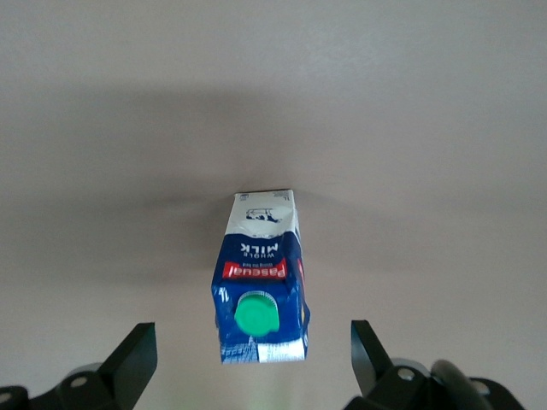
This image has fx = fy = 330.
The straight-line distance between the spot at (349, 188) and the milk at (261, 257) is 190mm.
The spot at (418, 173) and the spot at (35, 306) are 580mm apart.
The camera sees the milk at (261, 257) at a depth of 288mm.
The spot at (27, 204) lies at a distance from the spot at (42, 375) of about 310mm.
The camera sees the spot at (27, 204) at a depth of 431mm.
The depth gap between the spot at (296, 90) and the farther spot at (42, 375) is 159mm.
